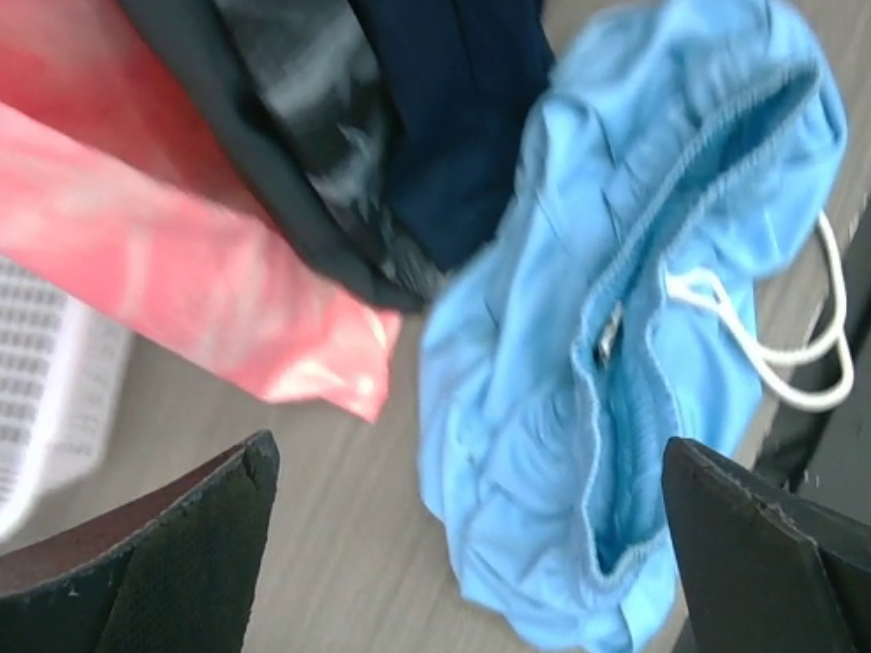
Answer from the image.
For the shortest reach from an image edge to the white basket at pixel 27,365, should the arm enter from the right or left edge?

left

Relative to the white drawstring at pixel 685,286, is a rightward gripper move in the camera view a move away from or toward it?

toward

